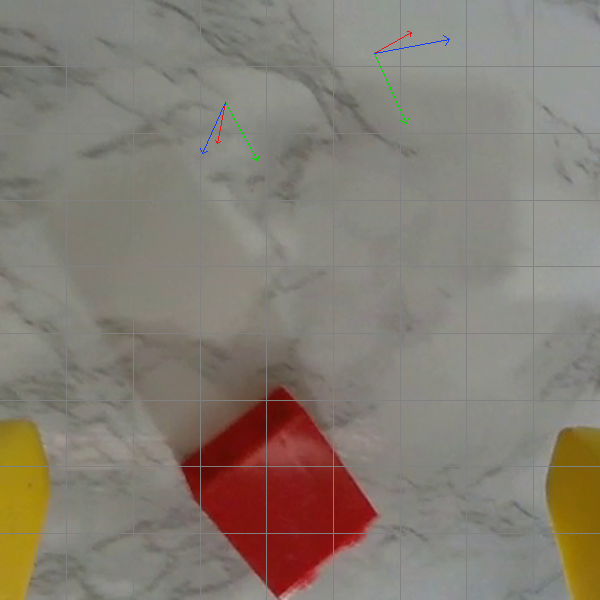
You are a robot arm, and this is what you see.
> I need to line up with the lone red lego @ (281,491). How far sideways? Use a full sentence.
The lateral offset of the lone red lego @ (281,491) from the gripper fingertips is 0.004 m left.
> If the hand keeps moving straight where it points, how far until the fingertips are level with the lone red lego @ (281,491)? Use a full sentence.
The forward distance from the fingertips along the gripper's pointing direction to the lone red lego @ (281,491) is 0.036 m.
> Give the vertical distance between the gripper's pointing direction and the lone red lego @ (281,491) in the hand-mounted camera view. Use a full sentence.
For the arm to point straight at the lone red lego @ (281,491), its up/down shift in the gripper's own frame is 0.049 m down.
